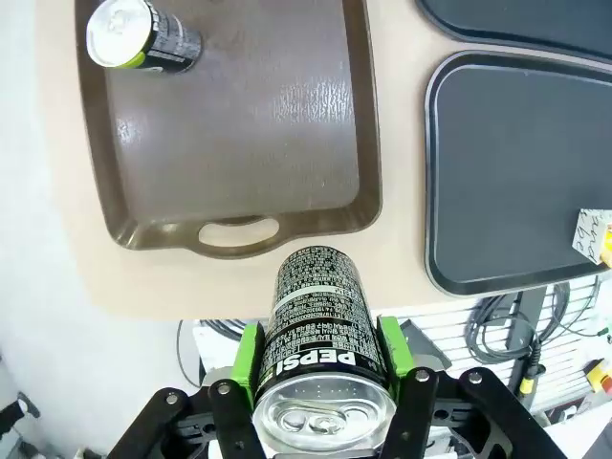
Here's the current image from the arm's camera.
Prompt: Which of the surface at (x=506, y=304) and the Pepsi can located at (x=321, y=316) is the camera farther from?
Response: The surface at (x=506, y=304)

Prompt: How far is it from the surface at (x=189, y=39) over to the Pepsi can located at (x=321, y=316) in inches? Roughly is fine.
Response: 10 inches

Prompt: How far is the surface at (x=256, y=339) from me, looking through this camera in inches? Roughly is fine.
Response: 5 inches

Prompt: What is the true 3D distance from the surface at (x=86, y=213) to the surface at (x=309, y=401) in inches? Roughly is fine.
Response: 15 inches

